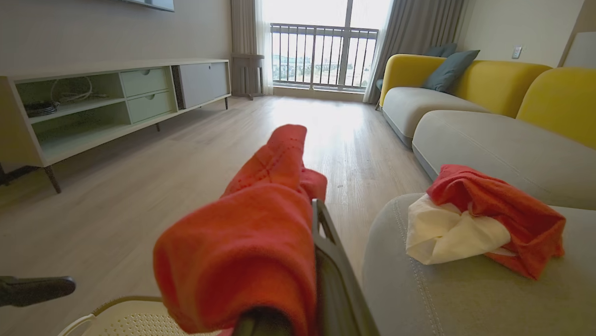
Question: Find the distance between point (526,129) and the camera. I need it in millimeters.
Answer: 1064 mm

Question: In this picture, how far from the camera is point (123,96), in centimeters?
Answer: 138.9 cm

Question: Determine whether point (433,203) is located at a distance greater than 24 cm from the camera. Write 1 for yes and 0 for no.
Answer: 1

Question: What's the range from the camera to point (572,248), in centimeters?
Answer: 33.9 cm

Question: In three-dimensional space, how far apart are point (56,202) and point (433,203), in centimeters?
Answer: 144.9 cm

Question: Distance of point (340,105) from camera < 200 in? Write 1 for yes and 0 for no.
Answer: 1

